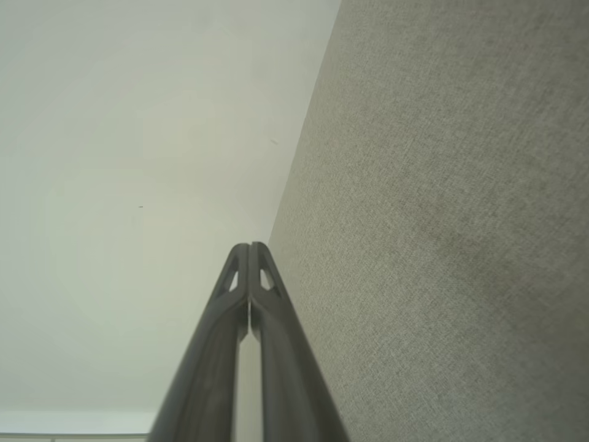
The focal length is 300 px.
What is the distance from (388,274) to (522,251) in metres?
0.086

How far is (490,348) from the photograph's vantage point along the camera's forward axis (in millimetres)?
143

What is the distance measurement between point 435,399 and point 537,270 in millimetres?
86

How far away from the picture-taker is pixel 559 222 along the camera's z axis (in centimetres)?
12.9

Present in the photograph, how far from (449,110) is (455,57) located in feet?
0.106

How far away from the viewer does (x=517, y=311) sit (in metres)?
0.136

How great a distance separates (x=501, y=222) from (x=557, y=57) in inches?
2.89

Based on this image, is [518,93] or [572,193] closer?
[572,193]

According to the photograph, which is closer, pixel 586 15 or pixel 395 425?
pixel 586 15

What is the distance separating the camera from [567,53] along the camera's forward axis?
0.445 feet

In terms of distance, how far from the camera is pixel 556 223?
12.9 centimetres

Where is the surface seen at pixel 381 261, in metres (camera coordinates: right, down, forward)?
(0.062, 0.029, 0.220)

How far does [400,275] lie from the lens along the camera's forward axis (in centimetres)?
20.3

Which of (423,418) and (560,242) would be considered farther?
(423,418)

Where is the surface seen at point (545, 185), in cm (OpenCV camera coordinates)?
(10.6, -1.5, 13.6)

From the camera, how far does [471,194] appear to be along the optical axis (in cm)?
16.7

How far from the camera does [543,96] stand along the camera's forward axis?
143mm

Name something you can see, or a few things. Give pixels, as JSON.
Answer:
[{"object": "pale wall", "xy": [53, 185]}]
